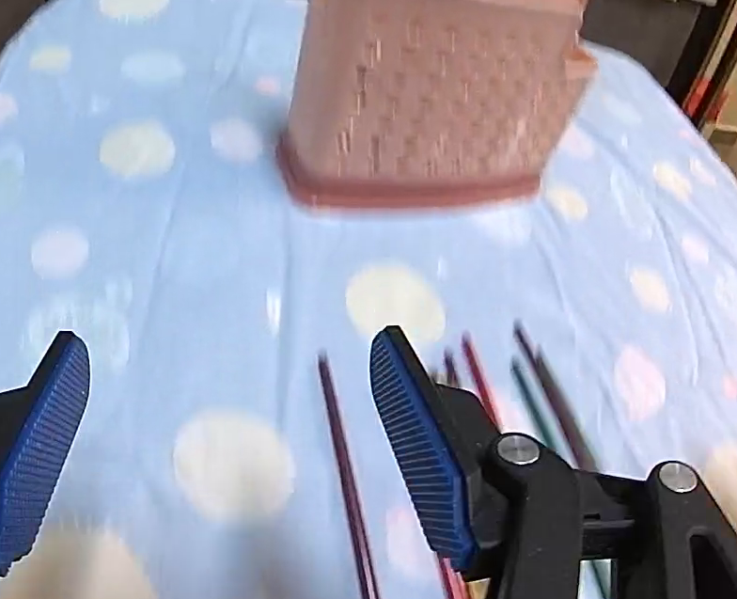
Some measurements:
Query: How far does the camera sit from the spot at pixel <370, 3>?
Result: 0.232 m
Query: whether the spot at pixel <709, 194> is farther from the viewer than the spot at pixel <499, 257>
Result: Yes
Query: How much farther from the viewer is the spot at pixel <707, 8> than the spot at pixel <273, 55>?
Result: 0.536 m
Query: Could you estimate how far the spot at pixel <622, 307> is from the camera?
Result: 0.350 m
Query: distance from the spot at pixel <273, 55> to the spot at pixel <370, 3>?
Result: 0.206 m
